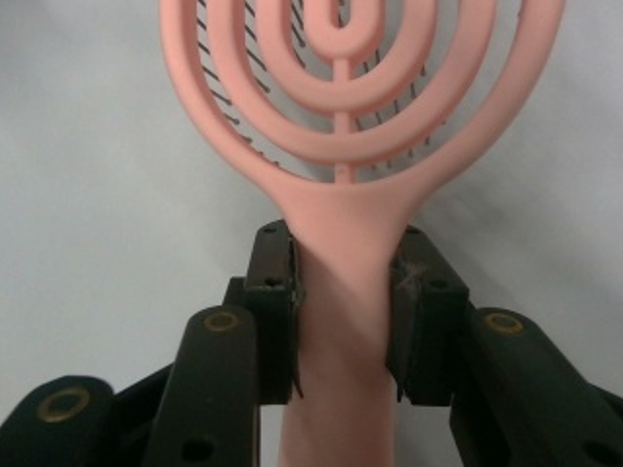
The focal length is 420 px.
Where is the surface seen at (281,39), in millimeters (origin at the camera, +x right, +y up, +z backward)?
(-5, 34, -74)

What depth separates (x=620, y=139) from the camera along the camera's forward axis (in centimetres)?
13.2

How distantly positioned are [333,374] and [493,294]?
0.07 m

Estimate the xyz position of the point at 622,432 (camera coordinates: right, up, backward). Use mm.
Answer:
(35, -23, -49)

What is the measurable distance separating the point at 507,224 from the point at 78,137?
0.15 meters

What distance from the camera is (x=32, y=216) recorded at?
148 millimetres

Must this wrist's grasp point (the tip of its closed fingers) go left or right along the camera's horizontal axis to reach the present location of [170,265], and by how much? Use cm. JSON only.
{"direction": "left", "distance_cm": 5.2}

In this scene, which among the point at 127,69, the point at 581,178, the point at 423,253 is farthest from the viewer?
the point at 127,69

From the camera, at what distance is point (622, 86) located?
5.29 inches

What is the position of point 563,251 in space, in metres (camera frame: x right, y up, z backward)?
(0.075, -0.006, -0.129)

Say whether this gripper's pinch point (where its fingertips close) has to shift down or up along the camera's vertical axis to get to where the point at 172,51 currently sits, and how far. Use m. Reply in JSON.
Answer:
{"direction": "up", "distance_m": 0.042}

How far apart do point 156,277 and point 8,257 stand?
0.06 metres

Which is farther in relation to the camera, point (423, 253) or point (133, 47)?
point (133, 47)

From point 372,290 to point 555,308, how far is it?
8.0 centimetres

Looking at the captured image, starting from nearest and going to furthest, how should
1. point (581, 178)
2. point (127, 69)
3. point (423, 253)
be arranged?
point (423, 253), point (581, 178), point (127, 69)

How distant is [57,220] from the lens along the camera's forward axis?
14.6 centimetres

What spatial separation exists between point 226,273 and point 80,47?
10.4 cm

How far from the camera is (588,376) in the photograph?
0.12 m

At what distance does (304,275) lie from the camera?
7.7 centimetres

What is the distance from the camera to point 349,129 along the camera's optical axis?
0.07 metres

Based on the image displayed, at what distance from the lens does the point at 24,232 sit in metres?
0.15

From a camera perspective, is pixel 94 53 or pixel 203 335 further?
pixel 94 53

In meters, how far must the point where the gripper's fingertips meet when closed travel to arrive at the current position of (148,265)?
0.07

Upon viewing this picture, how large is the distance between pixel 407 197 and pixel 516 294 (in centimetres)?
7.4

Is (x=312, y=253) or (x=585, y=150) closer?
(x=312, y=253)

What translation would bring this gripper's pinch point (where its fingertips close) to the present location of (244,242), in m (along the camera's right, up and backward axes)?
(-0.027, 0.003, -0.026)

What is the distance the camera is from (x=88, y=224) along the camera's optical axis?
5.71 inches
